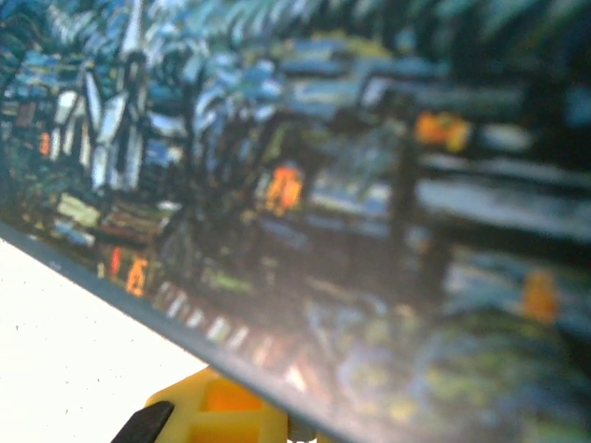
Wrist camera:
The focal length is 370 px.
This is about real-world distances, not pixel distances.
point (235, 395) / point (73, 307) distance: 155 millimeters
point (10, 307) depth beyond point (230, 391): 158 millimeters
which farther point (37, 342) vs point (106, 394): point (37, 342)
z offset point (73, 307) from point (144, 357): 35 millimeters
point (235, 395) distance from lens: 71 millimeters
3D dist point (106, 394) to point (144, 357): 34 millimeters
